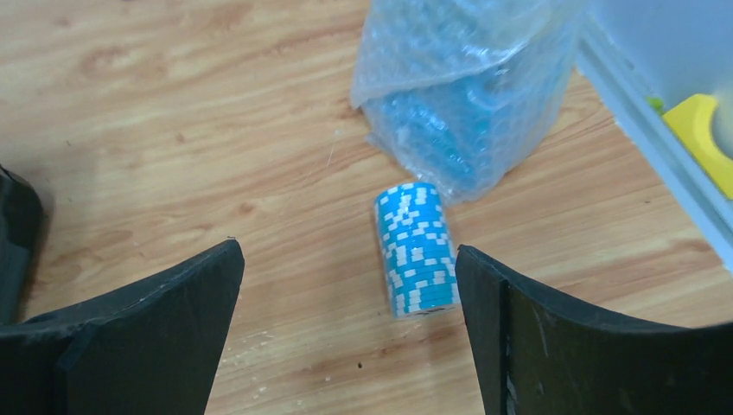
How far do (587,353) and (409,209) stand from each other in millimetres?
139

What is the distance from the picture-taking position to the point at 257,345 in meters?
0.213

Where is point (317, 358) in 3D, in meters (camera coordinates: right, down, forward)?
(-0.025, 0.086, 0.208)

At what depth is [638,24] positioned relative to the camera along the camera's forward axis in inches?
12.18

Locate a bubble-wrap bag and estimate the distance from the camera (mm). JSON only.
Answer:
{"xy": [462, 87], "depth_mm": 179}

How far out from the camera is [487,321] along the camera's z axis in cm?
10.9

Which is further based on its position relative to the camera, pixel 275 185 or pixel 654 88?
pixel 654 88

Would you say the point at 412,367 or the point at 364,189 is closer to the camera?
the point at 412,367

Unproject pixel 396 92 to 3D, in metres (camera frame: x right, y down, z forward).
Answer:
(0.019, -0.064, 0.210)

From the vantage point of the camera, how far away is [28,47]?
1.090 ft

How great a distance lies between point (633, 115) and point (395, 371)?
0.834ft

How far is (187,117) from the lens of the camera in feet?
0.937

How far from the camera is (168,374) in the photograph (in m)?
0.094

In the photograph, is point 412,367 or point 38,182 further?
point 38,182

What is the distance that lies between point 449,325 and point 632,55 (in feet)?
0.977

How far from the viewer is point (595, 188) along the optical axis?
23.6 centimetres

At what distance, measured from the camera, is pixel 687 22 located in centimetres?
27.3

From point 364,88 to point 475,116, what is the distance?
3.01 inches
